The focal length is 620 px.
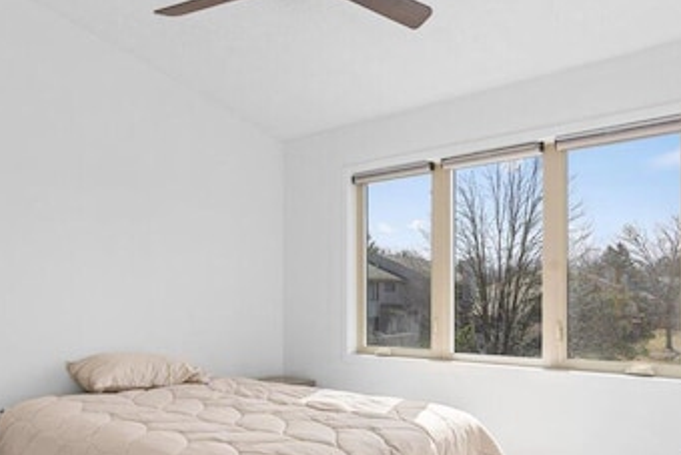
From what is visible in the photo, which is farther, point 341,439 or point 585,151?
point 585,151

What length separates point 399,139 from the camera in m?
4.31

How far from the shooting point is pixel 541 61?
137 inches

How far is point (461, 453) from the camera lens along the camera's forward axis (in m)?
2.63

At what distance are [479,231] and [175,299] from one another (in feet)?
6.91

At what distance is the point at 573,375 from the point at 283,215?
2588 mm

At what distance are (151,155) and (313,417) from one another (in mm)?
2303

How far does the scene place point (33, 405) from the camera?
3.00m

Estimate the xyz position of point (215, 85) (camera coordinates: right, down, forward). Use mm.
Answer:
(-873, -968, 4395)

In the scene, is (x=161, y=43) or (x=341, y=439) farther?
(x=161, y=43)

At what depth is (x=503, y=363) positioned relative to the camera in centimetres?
374

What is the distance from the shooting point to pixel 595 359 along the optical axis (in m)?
3.43

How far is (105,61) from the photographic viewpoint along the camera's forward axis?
402 cm

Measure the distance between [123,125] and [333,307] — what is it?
75.5 inches

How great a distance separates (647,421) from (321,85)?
2760mm

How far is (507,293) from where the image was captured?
384 cm

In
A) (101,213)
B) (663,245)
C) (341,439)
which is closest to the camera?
(341,439)

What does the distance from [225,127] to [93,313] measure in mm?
1704

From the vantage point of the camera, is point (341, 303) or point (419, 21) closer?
point (419, 21)

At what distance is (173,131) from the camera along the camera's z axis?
4341mm

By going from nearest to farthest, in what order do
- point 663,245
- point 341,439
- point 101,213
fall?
point 341,439
point 663,245
point 101,213

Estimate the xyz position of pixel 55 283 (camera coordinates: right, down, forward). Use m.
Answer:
(-1.70, 0.34, 3.62)

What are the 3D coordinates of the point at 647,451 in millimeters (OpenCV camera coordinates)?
(1561, 1145, 3063)
